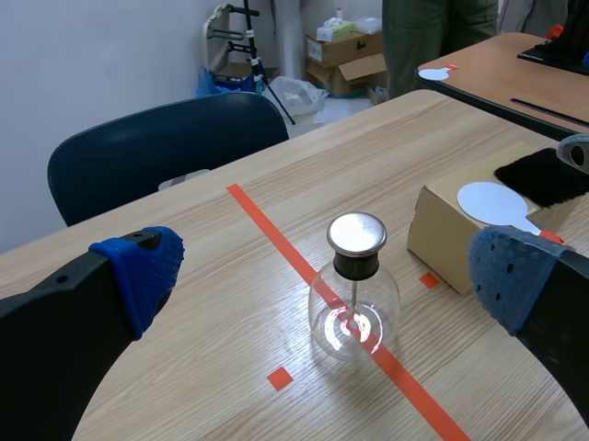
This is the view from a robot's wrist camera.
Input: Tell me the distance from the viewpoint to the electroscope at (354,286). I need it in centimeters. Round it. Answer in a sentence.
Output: The electroscope at (354,286) sits 32 cm from the camera.
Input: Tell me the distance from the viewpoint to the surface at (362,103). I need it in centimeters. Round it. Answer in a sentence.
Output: The surface at (362,103) sits 228 cm from the camera.
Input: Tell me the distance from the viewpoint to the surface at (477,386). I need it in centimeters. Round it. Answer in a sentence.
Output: The surface at (477,386) sits 35 cm from the camera.
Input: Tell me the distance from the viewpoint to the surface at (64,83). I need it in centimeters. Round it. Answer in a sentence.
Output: The surface at (64,83) sits 114 cm from the camera.
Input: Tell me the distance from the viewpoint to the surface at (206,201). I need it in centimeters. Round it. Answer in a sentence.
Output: The surface at (206,201) sits 57 cm from the camera.
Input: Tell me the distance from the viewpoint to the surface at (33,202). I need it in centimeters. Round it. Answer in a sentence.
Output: The surface at (33,202) sits 115 cm from the camera.
